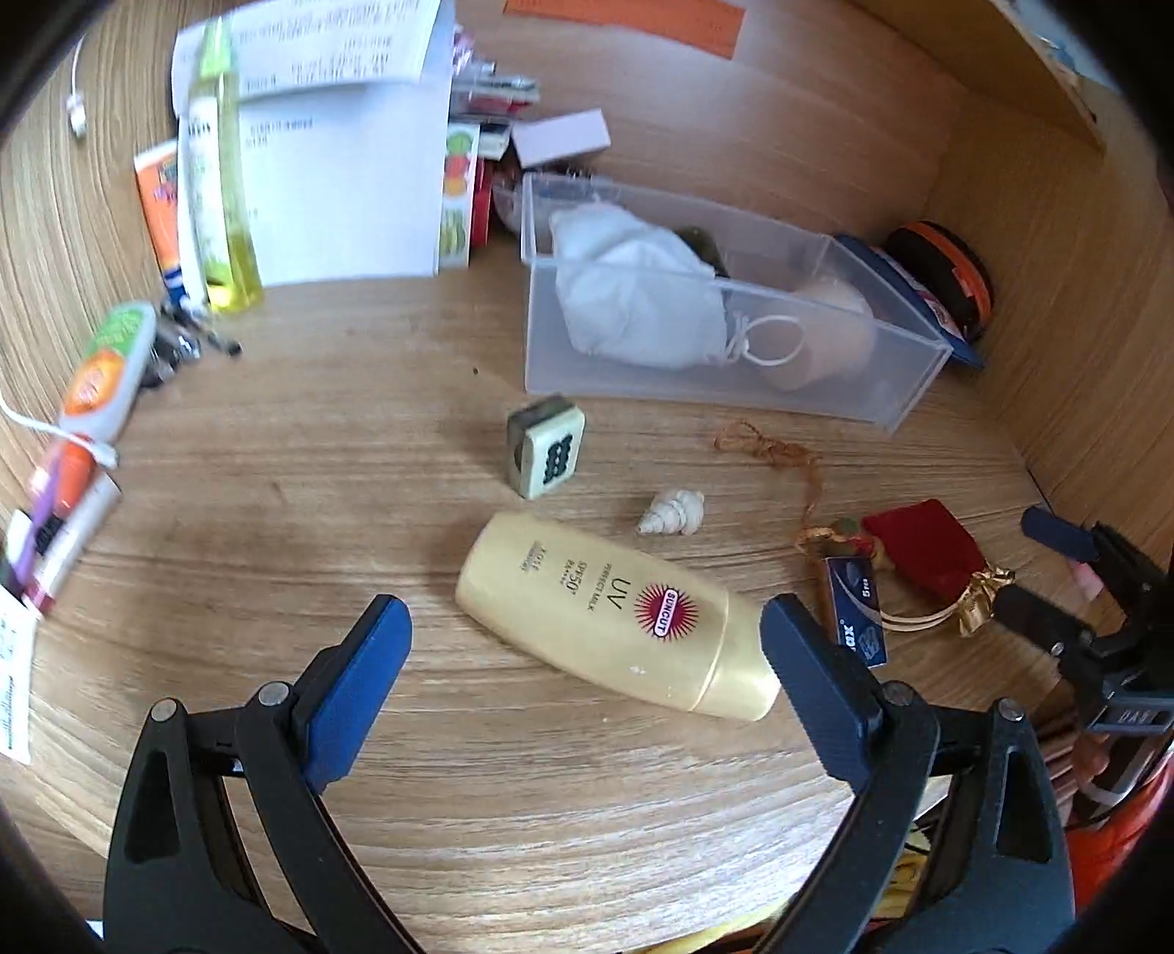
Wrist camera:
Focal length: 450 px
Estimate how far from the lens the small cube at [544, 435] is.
About 0.154 metres

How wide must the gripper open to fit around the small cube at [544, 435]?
About 0.028 metres

